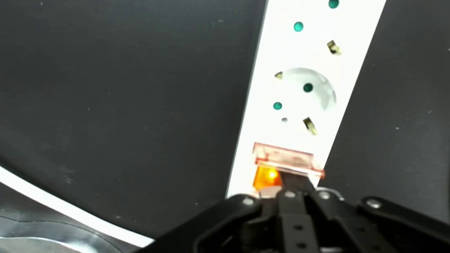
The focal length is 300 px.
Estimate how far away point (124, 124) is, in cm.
20.8
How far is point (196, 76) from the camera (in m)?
0.189
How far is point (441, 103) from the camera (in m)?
0.183
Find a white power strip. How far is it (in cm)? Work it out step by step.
Location: (304, 74)
Edge pixels: (249, 85), (346, 106)
Apparent size = sqrt((346 - 249)^2 + (106 - 85)^2) = 99 px
Physical size ≈ 5.1 cm
Distance = focal length * physical size / apparent size = 300 * 5.1 / 99 = 15.5 cm
